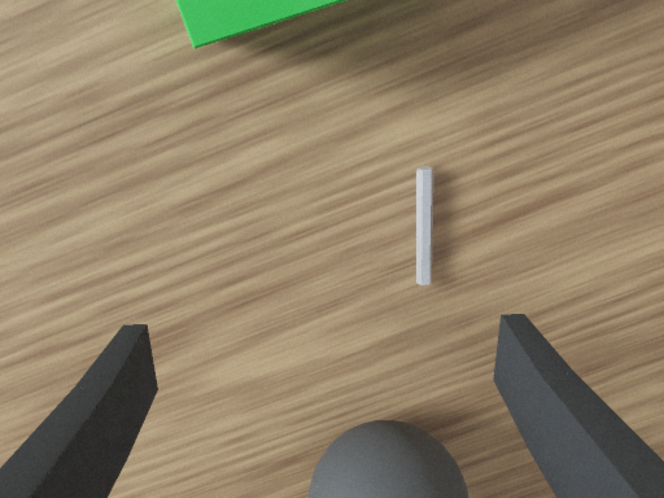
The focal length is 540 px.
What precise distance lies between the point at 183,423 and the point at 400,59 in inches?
7.04

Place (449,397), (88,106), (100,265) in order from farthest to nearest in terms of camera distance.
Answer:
(449,397) → (100,265) → (88,106)

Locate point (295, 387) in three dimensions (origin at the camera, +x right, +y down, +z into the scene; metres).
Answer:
(-0.016, 0.061, 0.239)

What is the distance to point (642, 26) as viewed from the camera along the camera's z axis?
190 mm

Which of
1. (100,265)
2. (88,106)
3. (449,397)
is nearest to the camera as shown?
(88,106)

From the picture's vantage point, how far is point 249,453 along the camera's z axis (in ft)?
0.825

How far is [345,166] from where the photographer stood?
20.2 centimetres

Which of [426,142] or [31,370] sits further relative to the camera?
[31,370]

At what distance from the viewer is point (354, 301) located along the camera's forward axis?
224 mm

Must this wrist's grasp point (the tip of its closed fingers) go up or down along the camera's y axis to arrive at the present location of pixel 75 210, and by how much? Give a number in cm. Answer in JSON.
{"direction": "up", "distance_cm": 4.6}

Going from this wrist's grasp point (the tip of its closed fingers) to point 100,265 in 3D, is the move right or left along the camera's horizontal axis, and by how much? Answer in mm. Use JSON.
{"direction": "left", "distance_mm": 88}

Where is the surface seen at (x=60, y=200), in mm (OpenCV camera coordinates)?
(-100, -18, 198)

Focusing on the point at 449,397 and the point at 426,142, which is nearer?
the point at 426,142

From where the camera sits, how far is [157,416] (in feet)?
0.786

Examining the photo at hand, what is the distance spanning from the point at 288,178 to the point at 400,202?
4.4 cm

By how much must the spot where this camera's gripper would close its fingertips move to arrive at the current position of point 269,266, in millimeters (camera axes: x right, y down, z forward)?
(-23, -25, 51)

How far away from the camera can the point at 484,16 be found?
18.5 centimetres

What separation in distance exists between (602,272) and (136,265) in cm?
19.1

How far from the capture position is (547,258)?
0.223 m

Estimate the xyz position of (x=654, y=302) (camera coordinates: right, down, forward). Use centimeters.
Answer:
(14.1, 2.4, 23.6)

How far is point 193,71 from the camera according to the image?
18.5 centimetres

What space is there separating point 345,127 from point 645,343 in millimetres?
169

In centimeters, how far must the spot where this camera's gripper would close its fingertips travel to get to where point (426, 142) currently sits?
8.8

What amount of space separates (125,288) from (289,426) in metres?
0.097

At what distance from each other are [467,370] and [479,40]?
13.9cm

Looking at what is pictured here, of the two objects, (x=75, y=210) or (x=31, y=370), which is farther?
(x=31, y=370)

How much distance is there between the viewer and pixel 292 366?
0.235 m
